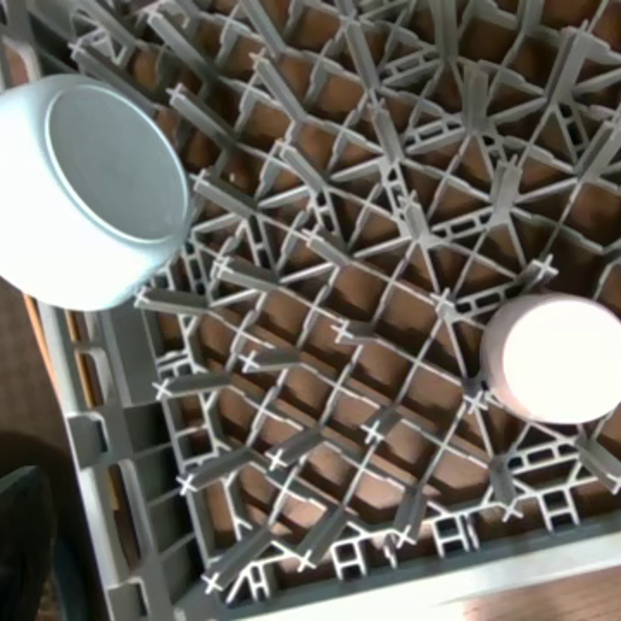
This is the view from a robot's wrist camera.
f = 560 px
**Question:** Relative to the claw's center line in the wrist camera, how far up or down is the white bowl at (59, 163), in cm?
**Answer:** 2.9 up

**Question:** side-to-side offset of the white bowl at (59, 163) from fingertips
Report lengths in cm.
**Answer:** 12.4 to the left

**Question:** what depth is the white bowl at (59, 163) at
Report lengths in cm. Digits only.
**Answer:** 23.8

